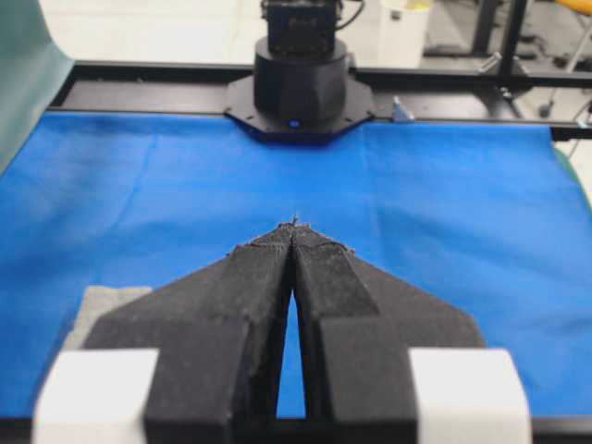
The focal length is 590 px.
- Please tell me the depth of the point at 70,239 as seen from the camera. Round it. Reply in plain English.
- The point at 70,239 sits about 0.59 metres away.
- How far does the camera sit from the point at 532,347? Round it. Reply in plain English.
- It's 0.09 metres away.
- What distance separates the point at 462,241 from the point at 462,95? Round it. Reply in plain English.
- 0.38 metres or so.
